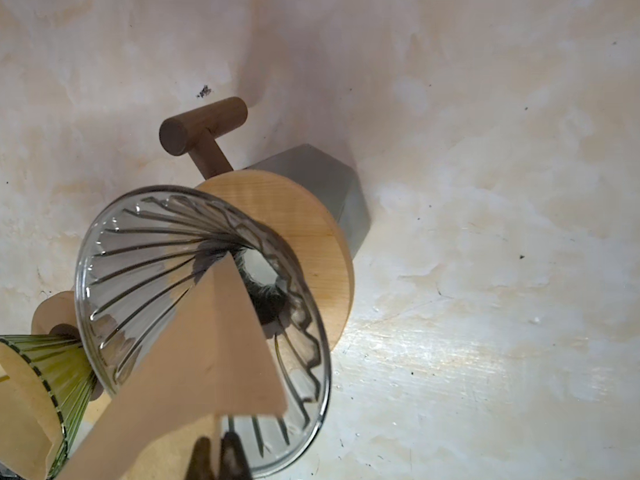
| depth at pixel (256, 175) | 17.8 centimeters |
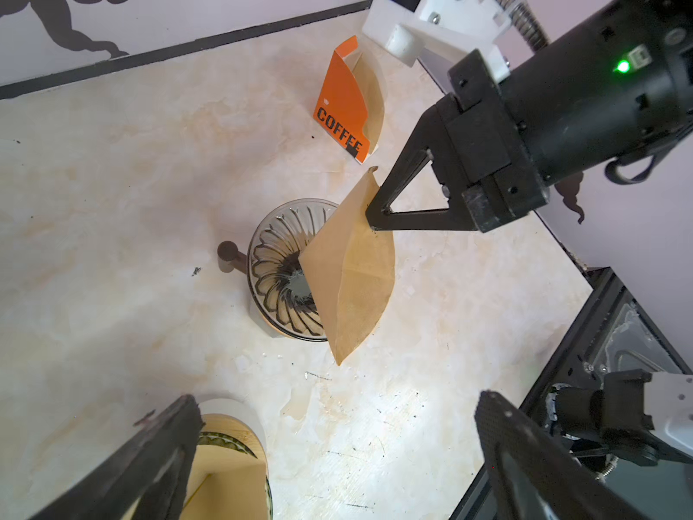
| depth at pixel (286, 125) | 45.3 centimeters |
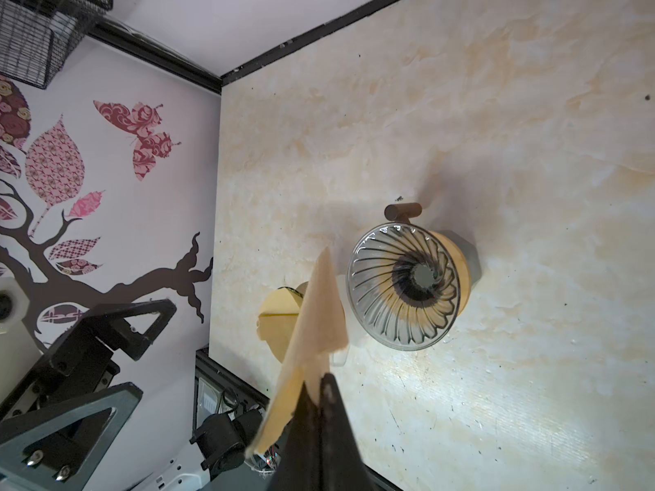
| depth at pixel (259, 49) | 63.4 centimeters |
